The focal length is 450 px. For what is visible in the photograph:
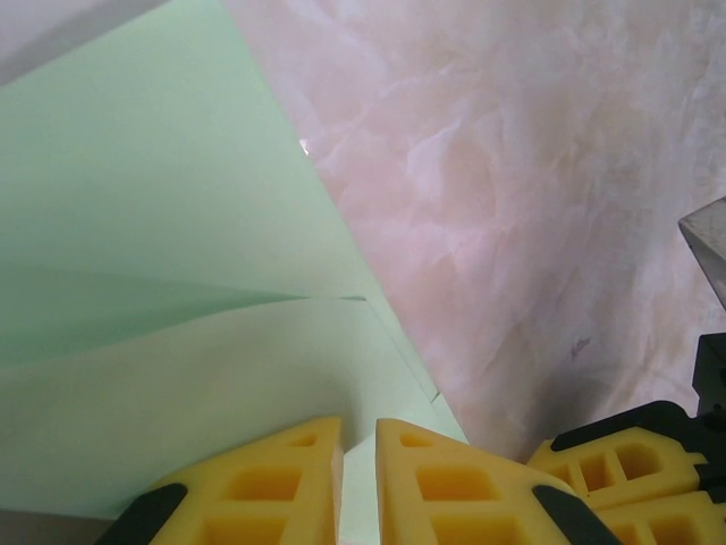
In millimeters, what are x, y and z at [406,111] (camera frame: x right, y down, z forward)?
(11, -36, 98)

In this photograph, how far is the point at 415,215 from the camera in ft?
0.339

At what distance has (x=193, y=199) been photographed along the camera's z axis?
7.1 centimetres

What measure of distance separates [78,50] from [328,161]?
4.3cm

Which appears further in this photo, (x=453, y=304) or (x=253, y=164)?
(x=453, y=304)

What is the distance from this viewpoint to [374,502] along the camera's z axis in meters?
0.105

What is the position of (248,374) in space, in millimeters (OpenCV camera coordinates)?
(-19, 17, 80)

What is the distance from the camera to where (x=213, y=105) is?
0.071 meters

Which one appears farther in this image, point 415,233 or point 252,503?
point 415,233

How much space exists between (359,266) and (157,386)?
0.045m

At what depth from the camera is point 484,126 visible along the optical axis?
0.379 ft

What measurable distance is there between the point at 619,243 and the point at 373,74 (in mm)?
138

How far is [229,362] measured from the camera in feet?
0.253

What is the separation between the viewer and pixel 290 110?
0.080 meters

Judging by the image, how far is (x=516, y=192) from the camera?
128mm

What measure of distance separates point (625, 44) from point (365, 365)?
0.155 metres

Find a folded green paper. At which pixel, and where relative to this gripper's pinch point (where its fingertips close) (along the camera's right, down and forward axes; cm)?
[170,228], offset (-3.0, -4.2, -2.4)

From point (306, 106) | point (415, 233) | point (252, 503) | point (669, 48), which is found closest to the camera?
point (252, 503)
